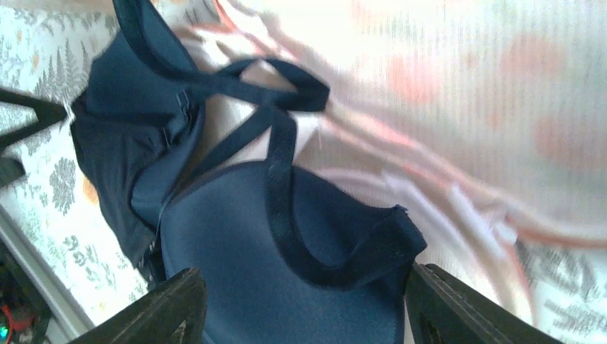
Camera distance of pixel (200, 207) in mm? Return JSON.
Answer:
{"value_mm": 168}
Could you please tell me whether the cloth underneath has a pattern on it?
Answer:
Yes, it does.
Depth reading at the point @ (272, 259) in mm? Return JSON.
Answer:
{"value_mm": 150}
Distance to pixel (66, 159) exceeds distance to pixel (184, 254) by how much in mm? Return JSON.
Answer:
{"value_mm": 158}
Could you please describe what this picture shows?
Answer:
Dark navy fabric with long straps lies crumpled on a pale, patterned cloth, with dark gripper parts visible at the edges of the view.
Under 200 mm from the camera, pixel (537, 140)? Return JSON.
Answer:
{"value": true}
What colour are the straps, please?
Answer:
Dark navy blue.
